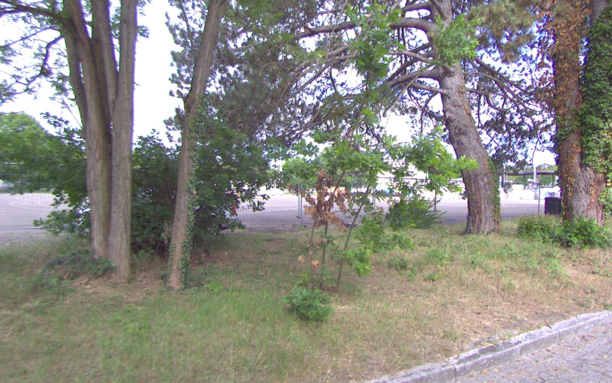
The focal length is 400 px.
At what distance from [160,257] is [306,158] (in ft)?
12.4

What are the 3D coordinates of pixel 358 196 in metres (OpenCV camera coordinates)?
(0.72, 0.07, 5.46)

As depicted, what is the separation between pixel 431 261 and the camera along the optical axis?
22.2 ft

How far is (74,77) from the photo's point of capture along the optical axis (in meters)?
5.71

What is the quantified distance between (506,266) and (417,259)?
137cm

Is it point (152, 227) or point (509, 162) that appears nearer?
point (152, 227)

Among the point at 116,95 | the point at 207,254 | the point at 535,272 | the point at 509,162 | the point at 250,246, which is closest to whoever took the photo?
the point at 116,95

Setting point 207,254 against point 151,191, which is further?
point 207,254

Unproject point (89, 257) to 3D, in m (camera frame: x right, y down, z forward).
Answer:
(-2.94, 0.86, 5.48)

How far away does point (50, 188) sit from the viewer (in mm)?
6887

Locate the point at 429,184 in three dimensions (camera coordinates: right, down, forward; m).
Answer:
(1.46, -0.08, 4.74)

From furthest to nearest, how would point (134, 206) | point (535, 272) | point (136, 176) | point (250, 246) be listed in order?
point (250, 246) > point (136, 176) > point (535, 272) > point (134, 206)

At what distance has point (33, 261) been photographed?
19.7 ft

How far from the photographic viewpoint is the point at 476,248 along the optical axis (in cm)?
691

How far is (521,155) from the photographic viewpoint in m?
16.8

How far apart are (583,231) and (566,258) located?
1.77 m

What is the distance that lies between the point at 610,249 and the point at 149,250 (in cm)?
886

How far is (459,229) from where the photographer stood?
441 inches

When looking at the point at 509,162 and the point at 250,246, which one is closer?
the point at 250,246

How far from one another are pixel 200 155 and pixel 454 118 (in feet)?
23.7

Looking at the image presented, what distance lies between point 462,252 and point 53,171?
668cm

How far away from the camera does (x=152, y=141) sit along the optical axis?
24.5 feet

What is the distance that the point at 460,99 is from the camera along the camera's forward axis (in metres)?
10.8
